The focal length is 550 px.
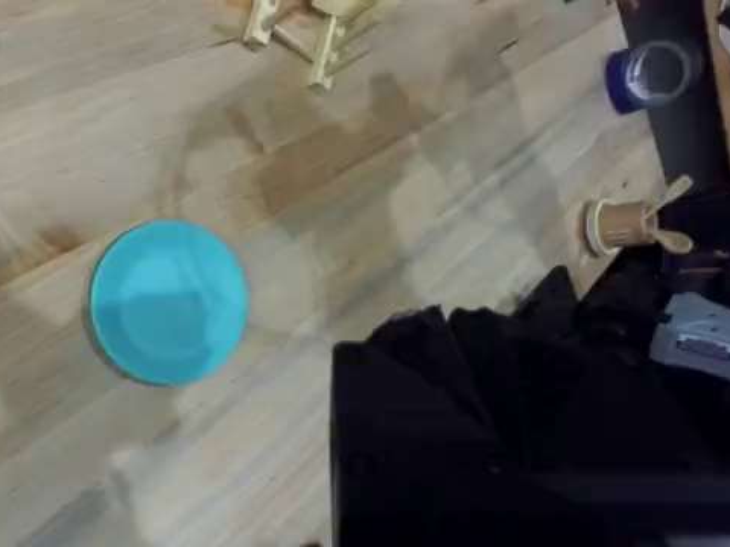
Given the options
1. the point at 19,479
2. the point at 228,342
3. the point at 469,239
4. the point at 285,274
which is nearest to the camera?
the point at 19,479

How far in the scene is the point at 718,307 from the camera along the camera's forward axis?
1.846ft

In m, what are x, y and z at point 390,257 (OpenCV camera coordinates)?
(0.023, -0.015, 0.537)

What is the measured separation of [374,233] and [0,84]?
0.32 meters

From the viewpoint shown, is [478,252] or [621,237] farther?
[621,237]

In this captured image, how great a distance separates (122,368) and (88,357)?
2.2 cm

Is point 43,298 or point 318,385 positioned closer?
point 43,298

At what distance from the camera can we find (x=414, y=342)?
17.3cm

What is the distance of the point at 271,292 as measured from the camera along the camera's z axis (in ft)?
1.46

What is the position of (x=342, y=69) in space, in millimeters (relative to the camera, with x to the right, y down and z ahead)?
(-21, -188, 512)

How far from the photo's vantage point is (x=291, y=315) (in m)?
0.46

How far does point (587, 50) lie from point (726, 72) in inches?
50.47

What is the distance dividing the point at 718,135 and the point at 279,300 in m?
1.93

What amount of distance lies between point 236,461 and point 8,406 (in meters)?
0.16

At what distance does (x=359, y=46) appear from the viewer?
0.53 metres

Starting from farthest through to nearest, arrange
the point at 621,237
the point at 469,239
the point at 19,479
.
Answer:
the point at 621,237
the point at 469,239
the point at 19,479

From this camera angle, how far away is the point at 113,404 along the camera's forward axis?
0.35m

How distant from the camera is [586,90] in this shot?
2.709ft

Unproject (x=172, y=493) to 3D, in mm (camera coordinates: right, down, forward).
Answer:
(-135, 154, 377)

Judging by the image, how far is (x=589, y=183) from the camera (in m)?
0.81

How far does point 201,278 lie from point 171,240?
0.116 ft

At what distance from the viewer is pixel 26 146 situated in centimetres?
33.0

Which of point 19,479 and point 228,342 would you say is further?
point 228,342
